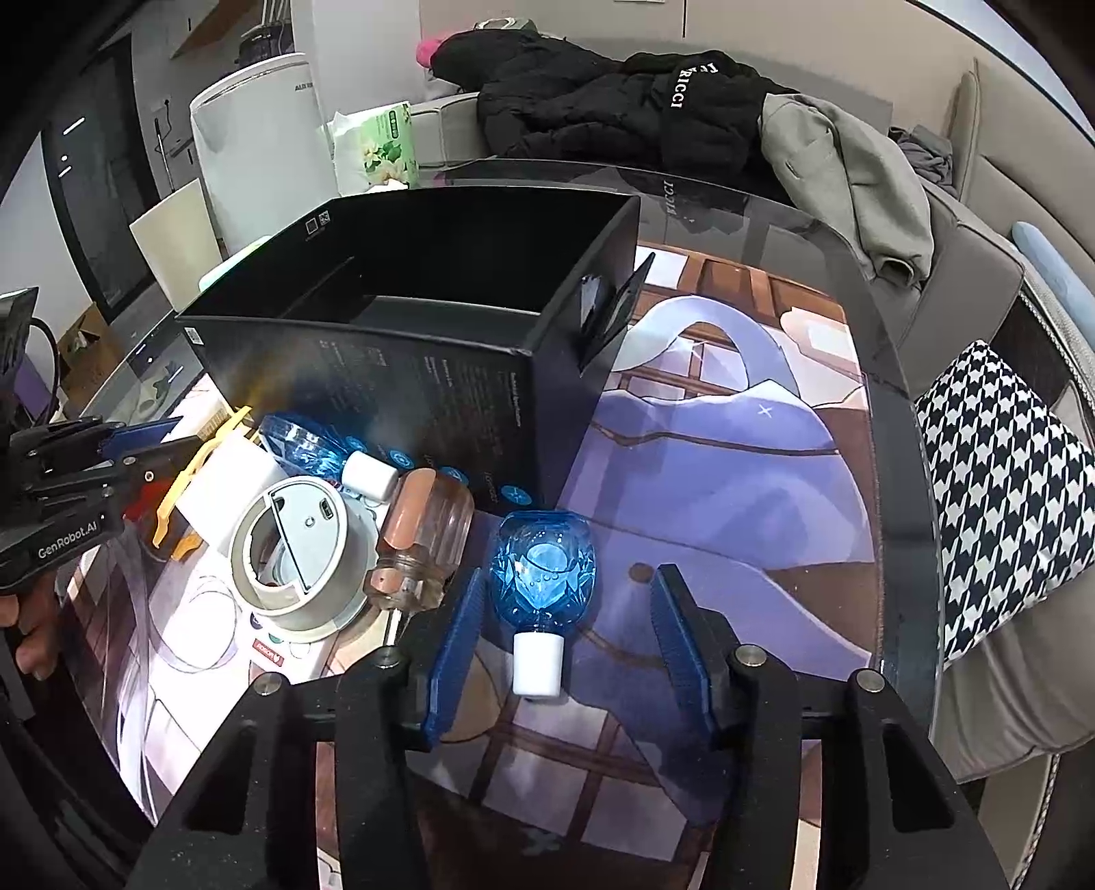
**To fill a windowsill from end to end, which would you need a greater number of, the white cap @ 538,653 or the blue bottle @ 541,563?**
the white cap

**In a largest-first ranking, would it be wrong to place the blue bottle @ 541,563 behind the white cap @ 538,653?**
yes

